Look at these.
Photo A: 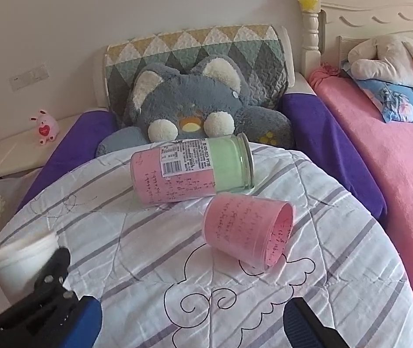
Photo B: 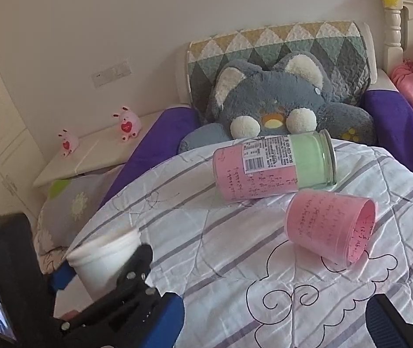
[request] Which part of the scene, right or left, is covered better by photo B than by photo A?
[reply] Left
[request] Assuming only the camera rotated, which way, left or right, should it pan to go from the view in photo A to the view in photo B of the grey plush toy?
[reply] Left
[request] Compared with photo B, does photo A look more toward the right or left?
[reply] Right
